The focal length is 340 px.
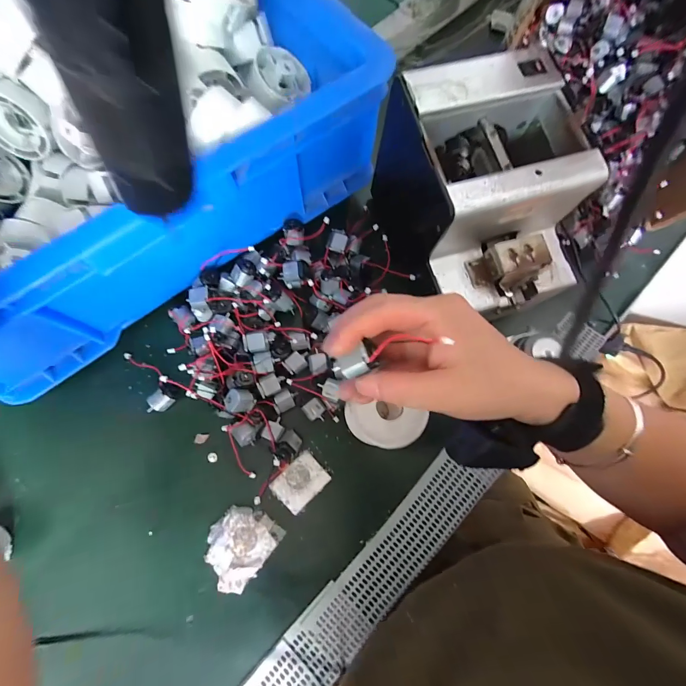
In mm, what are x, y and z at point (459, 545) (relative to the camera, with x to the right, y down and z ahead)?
(124, 215, 361)

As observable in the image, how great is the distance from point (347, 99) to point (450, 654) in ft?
1.18

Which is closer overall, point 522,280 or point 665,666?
point 665,666

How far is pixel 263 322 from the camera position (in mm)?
330

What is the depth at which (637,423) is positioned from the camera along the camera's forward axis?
21.3 centimetres

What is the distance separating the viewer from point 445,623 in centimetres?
20.2

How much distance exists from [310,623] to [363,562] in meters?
0.07

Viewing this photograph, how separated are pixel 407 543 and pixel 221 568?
0.17m

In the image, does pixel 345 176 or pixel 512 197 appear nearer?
pixel 512 197

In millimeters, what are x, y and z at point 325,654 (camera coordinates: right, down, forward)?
(-15, 260, 284)

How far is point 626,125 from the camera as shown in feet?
1.29

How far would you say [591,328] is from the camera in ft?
1.22

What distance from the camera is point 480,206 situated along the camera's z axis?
0.765 ft

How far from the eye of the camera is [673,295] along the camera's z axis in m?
0.84

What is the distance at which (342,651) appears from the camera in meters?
0.28

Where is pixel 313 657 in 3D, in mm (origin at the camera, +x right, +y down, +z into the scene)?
(-25, 262, 284)

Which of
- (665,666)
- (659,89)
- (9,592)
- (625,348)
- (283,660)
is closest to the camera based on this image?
(665,666)

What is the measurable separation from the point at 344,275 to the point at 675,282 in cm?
93.7

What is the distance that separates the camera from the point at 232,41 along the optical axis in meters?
0.29

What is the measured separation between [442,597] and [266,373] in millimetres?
214

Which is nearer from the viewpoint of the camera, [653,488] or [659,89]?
[653,488]

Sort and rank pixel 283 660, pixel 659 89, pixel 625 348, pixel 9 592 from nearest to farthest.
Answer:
1. pixel 9 592
2. pixel 283 660
3. pixel 659 89
4. pixel 625 348

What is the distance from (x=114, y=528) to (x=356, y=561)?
23.4 centimetres
